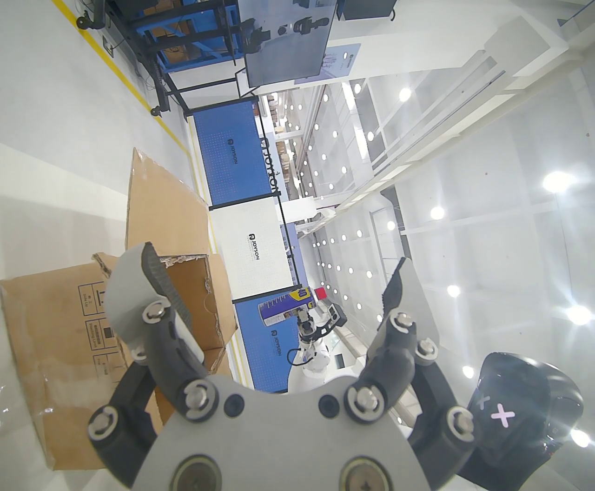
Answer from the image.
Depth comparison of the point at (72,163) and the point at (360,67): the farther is the point at (360,67).
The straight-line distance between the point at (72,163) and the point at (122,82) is 3.6 feet.
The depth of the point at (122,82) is 5.4 feet.
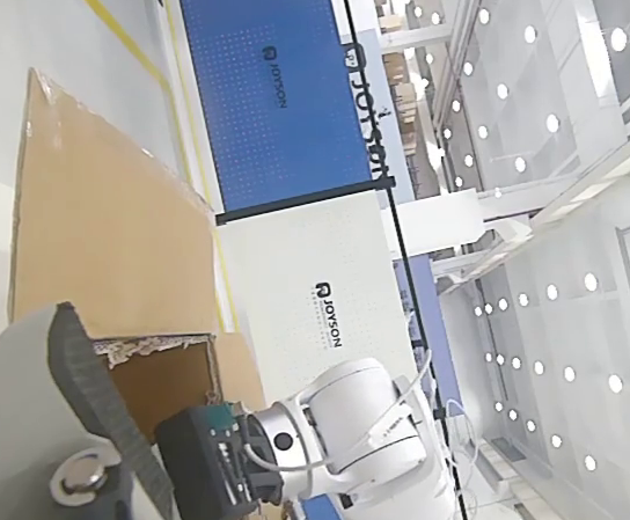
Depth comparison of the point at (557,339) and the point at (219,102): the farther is the point at (557,339).
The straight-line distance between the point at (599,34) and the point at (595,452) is 15.8 feet.
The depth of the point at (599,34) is 17.8 feet.
